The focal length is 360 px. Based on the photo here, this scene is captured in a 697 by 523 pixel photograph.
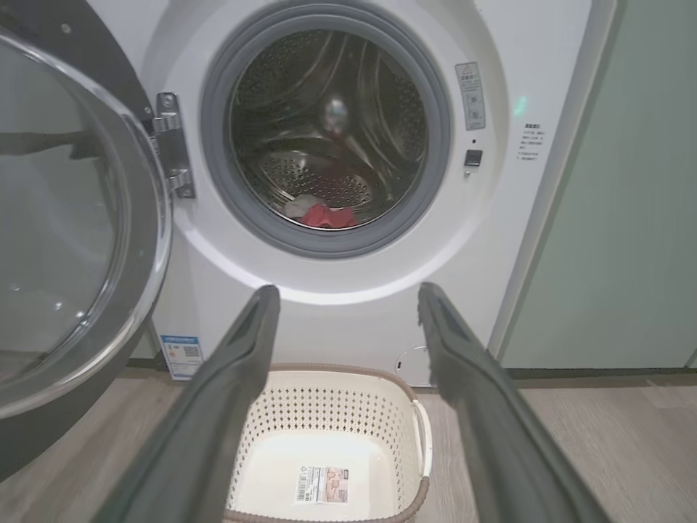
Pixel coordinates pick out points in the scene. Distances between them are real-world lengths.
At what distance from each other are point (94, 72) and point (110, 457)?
62.2cm

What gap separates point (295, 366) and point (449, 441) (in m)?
0.313

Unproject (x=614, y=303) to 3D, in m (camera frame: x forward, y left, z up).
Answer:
(0.606, -0.466, -0.074)

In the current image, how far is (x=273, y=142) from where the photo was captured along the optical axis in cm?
78.5

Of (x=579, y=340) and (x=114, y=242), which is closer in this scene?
(x=114, y=242)

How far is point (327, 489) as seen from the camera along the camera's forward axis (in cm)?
56.8

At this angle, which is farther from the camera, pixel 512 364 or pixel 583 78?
pixel 512 364

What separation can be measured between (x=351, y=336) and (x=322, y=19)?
47.9 centimetres

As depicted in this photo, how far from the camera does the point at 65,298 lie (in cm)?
34.9

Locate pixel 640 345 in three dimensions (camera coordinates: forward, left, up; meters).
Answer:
(0.664, -0.564, -0.163)

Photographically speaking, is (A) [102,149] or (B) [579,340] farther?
(B) [579,340]

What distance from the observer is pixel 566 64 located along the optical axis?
0.400 metres

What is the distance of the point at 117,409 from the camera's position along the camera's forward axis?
2.323 feet

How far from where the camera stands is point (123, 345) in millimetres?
329

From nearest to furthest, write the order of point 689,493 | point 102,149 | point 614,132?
point 102,149, point 614,132, point 689,493

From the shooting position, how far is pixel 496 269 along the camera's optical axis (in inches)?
21.98

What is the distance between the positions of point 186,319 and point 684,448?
95.3 cm

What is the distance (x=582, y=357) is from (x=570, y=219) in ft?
1.053

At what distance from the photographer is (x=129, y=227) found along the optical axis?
0.384 metres

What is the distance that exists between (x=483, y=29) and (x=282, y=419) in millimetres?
652

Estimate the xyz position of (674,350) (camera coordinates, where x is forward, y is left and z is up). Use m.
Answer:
(0.677, -0.649, -0.179)

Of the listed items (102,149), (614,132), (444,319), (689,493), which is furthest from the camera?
(689,493)

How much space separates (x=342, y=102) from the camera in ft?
2.444
